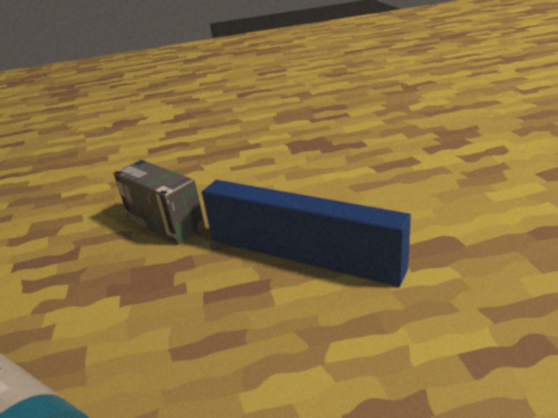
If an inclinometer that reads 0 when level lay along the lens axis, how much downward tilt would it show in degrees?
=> 32°
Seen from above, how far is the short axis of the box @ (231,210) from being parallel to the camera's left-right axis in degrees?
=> 58°
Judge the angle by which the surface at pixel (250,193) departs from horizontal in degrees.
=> 0°
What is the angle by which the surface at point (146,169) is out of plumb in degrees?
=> 90°
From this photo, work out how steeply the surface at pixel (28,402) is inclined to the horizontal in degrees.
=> 26°
